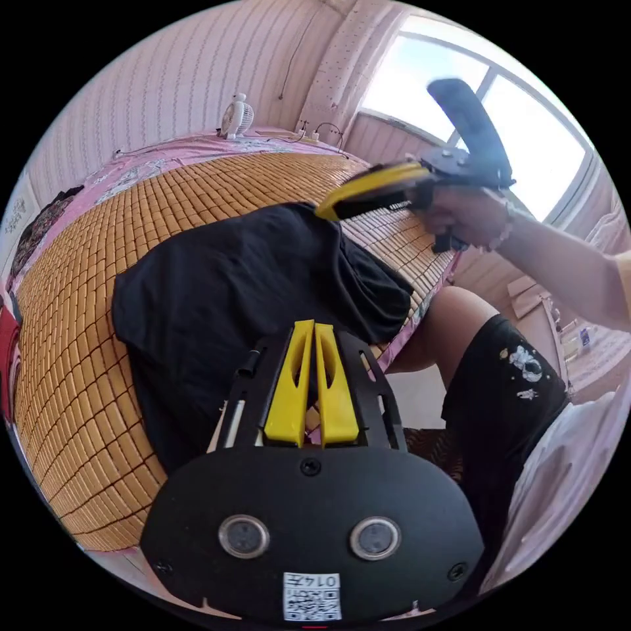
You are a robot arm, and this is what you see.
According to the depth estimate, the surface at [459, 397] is 26.8cm from the camera.
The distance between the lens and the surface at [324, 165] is 67.4cm.
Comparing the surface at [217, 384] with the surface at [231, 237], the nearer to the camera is the surface at [217, 384].
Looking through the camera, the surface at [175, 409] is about 15.6cm away.
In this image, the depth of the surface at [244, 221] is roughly 28.9cm.
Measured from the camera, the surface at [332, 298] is 27.5cm away.
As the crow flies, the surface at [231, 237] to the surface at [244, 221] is 4.7cm.
